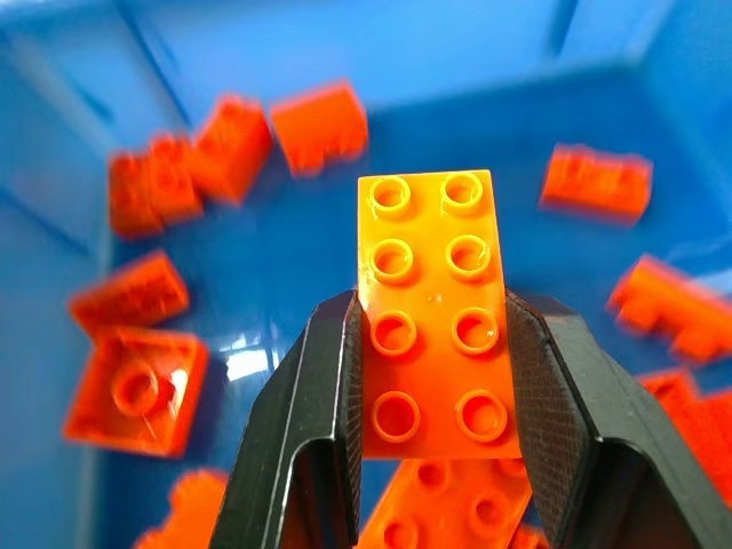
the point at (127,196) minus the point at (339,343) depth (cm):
10.5
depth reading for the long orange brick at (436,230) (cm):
10.3
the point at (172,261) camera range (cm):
17.3
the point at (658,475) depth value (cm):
5.4
